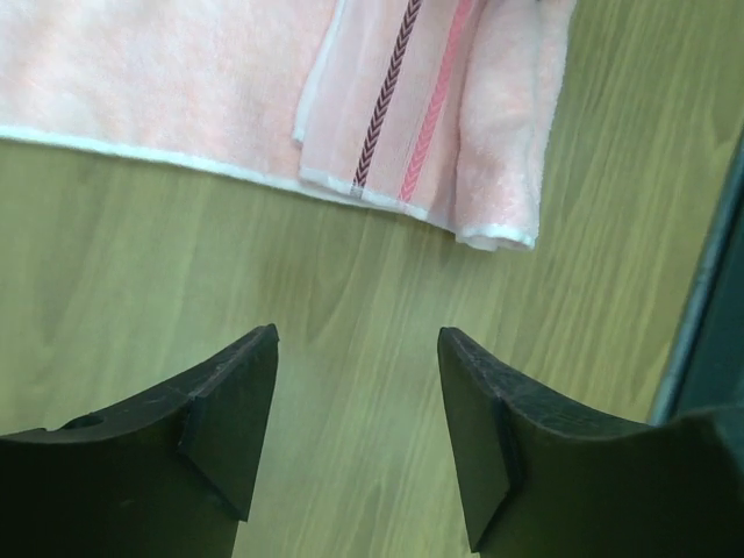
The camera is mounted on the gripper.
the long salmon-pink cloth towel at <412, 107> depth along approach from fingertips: 16.6 cm
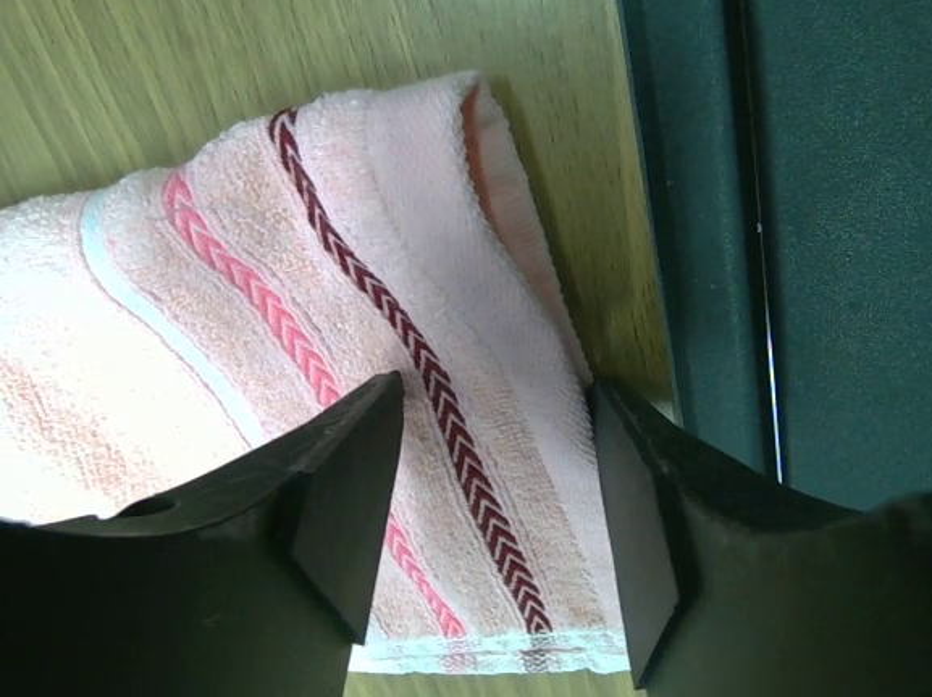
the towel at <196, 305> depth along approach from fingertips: 1.7 cm
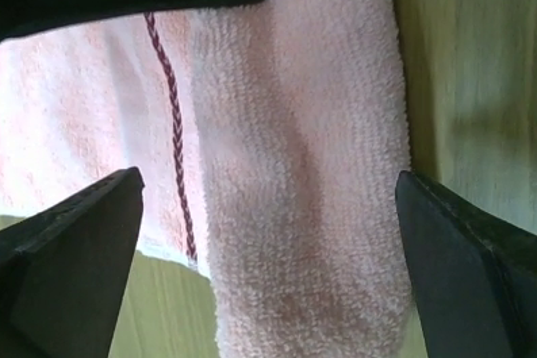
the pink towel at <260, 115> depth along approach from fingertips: 2.3 cm
